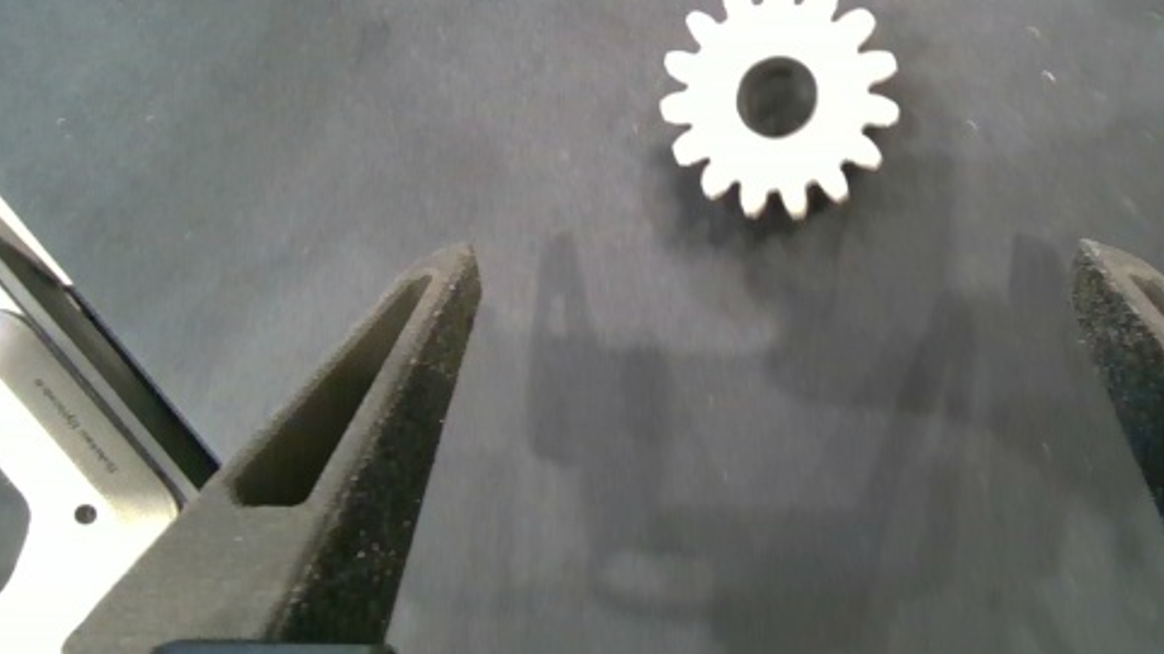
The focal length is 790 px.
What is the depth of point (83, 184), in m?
0.195
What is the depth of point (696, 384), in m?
0.176
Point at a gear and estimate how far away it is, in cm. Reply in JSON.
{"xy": [781, 102], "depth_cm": 14.7}
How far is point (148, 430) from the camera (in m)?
0.287
